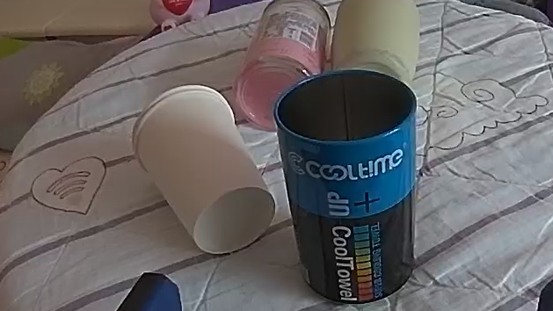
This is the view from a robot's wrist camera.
From the viewpoint of someone standing in front of the camera but facing toward the lens, on which side, right or left, does the green cup at (376, 41) sit relative to the pink jar at (284, 59)?
=> Left
Sliding the white cup at (205, 169) straight sideways in the image until it meets the green cup at (376, 41), which direction would it travel: left or right?
=> Right
